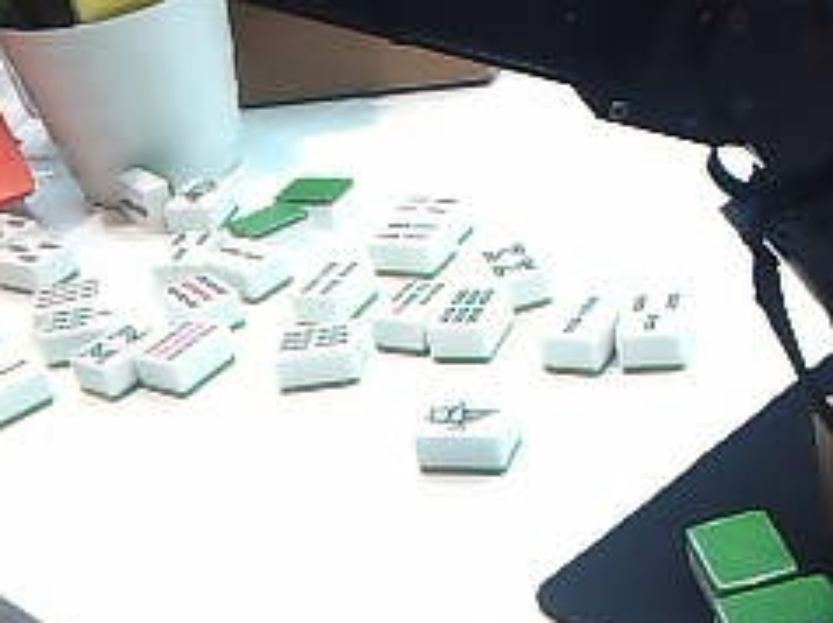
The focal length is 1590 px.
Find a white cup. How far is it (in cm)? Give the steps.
Location: (134, 85)
Edges: (41, 118), (233, 76)
Size in the image = √((233 − 41)² + (118 − 76)²) = 197 px
True size ≈ 13.0 cm
Distance = focal length × true size ÷ size in the image = 1590 × 13.0 ÷ 197 = 104.9 cm
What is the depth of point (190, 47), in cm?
105.0
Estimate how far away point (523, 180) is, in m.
1.012
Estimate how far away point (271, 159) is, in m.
1.122
